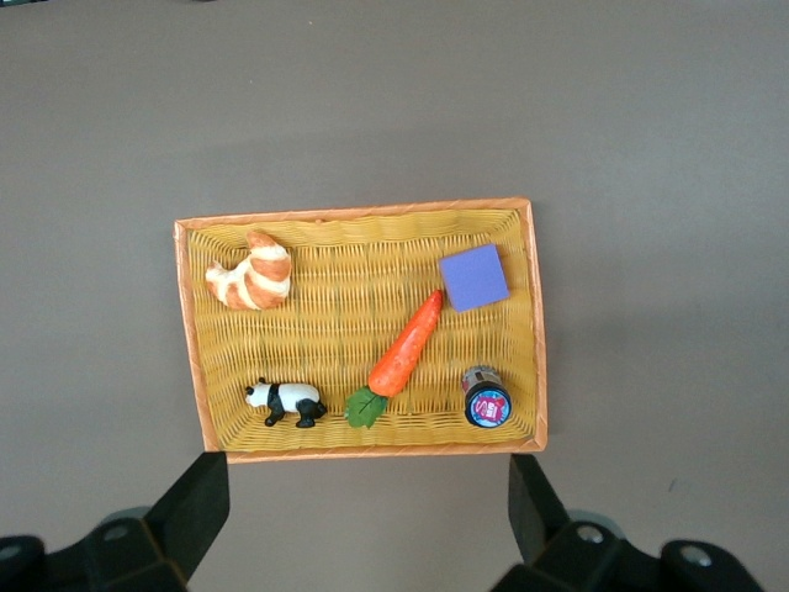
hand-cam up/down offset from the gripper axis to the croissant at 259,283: 1.9 inches up
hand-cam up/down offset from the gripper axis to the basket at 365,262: 2.9 inches up
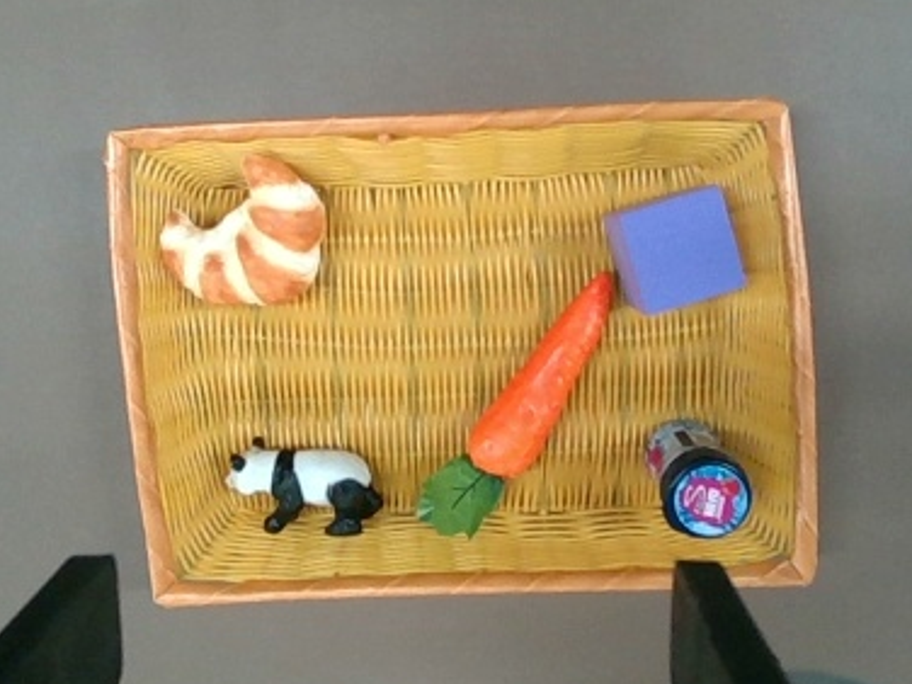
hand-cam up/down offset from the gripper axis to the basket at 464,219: 1.9 inches up
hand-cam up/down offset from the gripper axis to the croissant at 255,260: 1.1 inches up
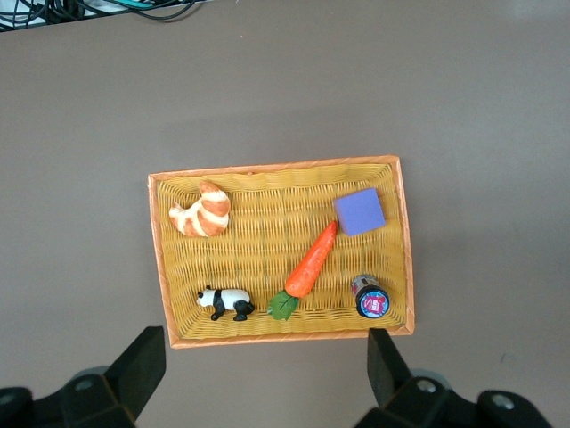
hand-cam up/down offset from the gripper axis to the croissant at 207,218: 1.1 inches up
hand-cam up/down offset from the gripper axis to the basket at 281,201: 2.1 inches up
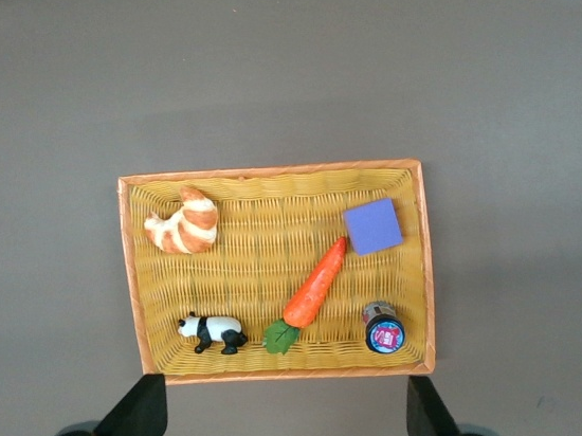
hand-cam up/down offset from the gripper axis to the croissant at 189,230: 1.9 inches up
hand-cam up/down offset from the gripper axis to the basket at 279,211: 2.9 inches up
